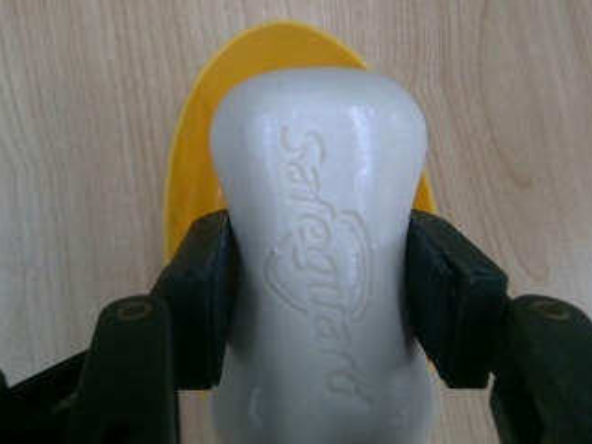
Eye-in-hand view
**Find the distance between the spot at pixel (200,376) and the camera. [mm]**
74 mm.

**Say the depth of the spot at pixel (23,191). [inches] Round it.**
6 in.

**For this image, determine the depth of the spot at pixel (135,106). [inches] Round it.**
6 in.

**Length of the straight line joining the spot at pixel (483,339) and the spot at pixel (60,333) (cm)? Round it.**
15 cm.

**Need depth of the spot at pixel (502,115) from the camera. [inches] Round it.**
7 in.

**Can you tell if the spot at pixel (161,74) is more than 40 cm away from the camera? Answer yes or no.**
No.

